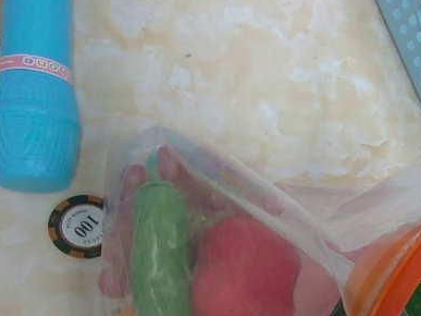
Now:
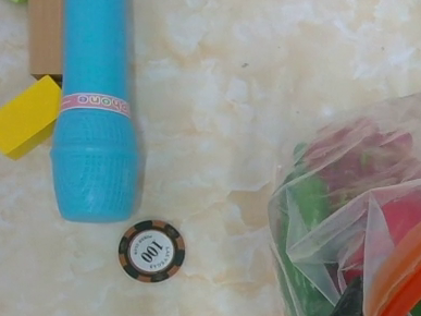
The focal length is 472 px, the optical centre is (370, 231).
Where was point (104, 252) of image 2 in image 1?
[30, 224]
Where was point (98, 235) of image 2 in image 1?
[24, 207]
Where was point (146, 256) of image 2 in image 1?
[79, 231]
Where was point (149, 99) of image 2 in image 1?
[88, 75]
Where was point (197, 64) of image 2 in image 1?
[140, 48]
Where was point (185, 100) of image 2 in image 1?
[127, 81]
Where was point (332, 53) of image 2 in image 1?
[270, 56]
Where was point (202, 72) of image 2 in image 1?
[145, 56]
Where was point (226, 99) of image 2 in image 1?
[169, 84]
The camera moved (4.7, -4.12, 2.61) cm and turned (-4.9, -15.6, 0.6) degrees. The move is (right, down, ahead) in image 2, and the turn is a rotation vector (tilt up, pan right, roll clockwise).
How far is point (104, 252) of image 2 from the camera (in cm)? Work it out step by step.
In image 1: (30, 224)
Lens distortion: too large to triangulate
Depth by eye ≈ 29.4 cm
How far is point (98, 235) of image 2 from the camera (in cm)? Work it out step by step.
In image 1: (24, 207)
Lens distortion: too large to triangulate
Depth by eye ≈ 29.4 cm
